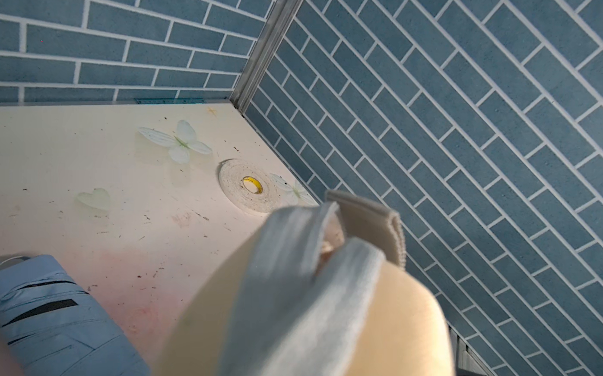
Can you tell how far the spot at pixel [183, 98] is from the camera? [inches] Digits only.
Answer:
25.0
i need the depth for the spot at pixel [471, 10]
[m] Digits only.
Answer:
0.517
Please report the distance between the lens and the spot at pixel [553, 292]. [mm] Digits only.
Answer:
526
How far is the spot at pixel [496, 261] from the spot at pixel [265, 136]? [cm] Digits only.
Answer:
60.2
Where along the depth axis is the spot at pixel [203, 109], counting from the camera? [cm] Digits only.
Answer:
63.5
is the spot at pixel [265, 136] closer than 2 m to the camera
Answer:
yes
